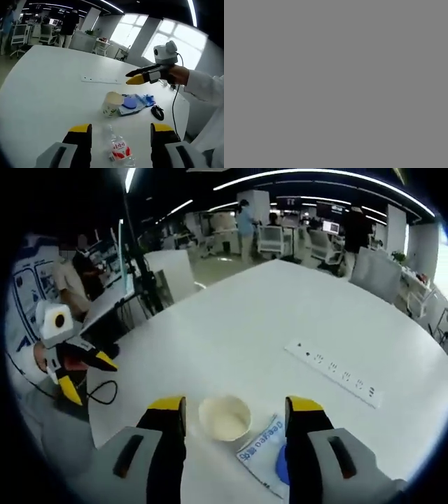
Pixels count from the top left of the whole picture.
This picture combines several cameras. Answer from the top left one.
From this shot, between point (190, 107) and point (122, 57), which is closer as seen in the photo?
point (190, 107)

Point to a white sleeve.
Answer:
[210, 91]

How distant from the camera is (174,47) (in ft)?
0.643

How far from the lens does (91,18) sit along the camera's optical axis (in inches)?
177.99

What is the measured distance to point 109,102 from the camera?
0.276 metres

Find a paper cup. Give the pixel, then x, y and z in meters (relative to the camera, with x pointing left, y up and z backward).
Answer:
(112,103), at (0.001, -0.060, -0.274)

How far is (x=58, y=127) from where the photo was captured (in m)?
0.198

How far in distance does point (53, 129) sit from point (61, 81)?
247mm

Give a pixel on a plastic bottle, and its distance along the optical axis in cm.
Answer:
[119, 149], 16.5 cm

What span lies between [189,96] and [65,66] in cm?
257.7

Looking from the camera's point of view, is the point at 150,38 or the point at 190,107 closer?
the point at 190,107

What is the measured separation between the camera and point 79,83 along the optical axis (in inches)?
16.57

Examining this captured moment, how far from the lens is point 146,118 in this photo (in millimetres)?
396

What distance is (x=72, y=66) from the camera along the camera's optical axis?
0.529 metres

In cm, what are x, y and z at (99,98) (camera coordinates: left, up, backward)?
(5.7, -6.7, -38.8)

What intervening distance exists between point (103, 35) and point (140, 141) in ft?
19.078

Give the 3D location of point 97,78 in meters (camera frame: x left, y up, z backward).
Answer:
(0.087, 0.031, -0.536)

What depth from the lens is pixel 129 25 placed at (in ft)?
11.138

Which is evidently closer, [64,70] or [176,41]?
[64,70]

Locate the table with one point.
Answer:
(44, 95)

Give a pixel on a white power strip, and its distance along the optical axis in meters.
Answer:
[100,79], 0.541 meters

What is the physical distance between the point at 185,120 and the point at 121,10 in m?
5.028
